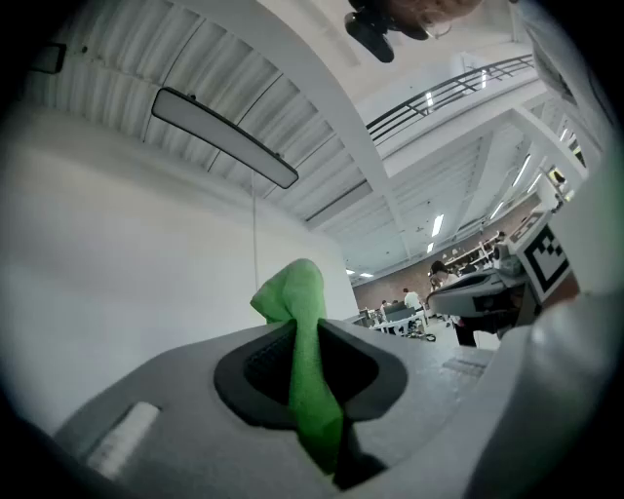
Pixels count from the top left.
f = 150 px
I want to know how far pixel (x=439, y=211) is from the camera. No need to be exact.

Close to 9 ft.

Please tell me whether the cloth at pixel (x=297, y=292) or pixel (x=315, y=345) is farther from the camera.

The cloth at pixel (x=297, y=292), it's more distant.

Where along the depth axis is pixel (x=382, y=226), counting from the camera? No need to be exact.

Around 10 ft.

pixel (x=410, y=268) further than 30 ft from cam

nope

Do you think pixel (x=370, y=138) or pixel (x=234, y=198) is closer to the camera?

That's pixel (x=370, y=138).

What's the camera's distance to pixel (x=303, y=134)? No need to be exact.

4 ft.

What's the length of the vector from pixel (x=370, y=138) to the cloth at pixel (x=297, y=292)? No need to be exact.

roughly 5 ft

